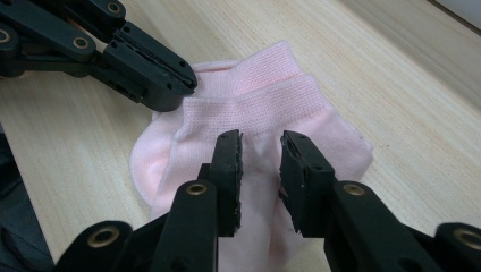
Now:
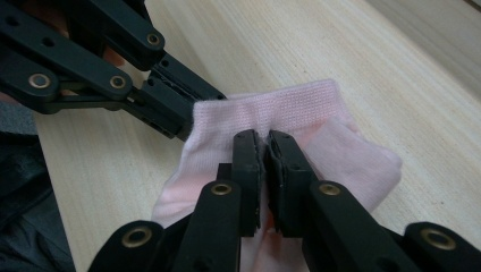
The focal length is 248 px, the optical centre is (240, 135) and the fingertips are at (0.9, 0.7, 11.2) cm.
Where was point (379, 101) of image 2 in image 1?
[330, 64]
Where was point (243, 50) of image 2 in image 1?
[205, 28]
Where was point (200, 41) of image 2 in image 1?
[163, 20]
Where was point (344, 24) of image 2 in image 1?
[296, 1]
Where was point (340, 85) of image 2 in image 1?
[296, 54]
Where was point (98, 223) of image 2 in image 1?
[73, 207]
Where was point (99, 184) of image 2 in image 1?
[69, 160]
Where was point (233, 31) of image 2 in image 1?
[194, 11]
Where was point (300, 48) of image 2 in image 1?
[257, 23]
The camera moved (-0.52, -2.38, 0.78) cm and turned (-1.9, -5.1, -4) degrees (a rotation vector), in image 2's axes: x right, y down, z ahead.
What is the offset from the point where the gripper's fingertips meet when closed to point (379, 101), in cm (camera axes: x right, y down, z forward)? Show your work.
In image 1: (330, 64)
Lens distortion: small
Without the rotation = (330, 64) rotated by (1.9, 5.1, 4) degrees = (362, 60)
Parallax in y = 60 - 101 = -41 px
Pixels from centre = 60 - 135 = -75 px
Depth = (focal length · move down - pixels from centre · move ahead) / parallax = (248 · (-2.38) - (-75) · 0.78) / (-41) = (-590.24 - (-58.5)) / (-41) = -531.74 / (-41) = 13.0 cm
Right of the camera = (x - centre x) · depth / focal length = (379 - 240) · 13.0 / 248 = 7.3 cm
Down from the camera = (y - centre y) · depth / focal length = (101 - 135) · 13.0 / 248 = -1.8 cm
From the fingertips = (right, down, depth) - fingertips = (7.3, -1.8, 13.0) - (0.9, 0.7, 11.2) = (6.4, -2.5, 1.8) cm
Would the fingertips close on that exact spot? no
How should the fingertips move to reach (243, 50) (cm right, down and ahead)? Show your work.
In image 1: (205, 28)
Lens distortion: small
Without the rotation = (205, 28) rotated by (1.9, 5.1, 4) degrees = (235, 17)
Parallax in y = 17 - 50 = -33 px
Pixels from centre = 17 - 135 = -118 px
Depth = (focal length · move down - pixels from centre · move ahead) / parallax = (248 · (-2.38) - (-118) · 0.78) / (-33) = (-590.24 - (-92.04)) / (-33) = -498.2 / (-33) = 15.1 cm
Right of the camera = (x - centre x) · depth / focal length = (243 - 240) · 15.1 / 248 = 0.2 cm
Down from the camera = (y - centre y) · depth / focal length = (50 - 135) · 15.1 / 248 = -5.2 cm
From the fingertips = (right, down, depth) - fingertips = (0.2, -5.2, 15.1) - (0.9, 0.7, 11.2) = (-0.7, -5.9, 3.9) cm
Would the fingertips close on that exact spot? no
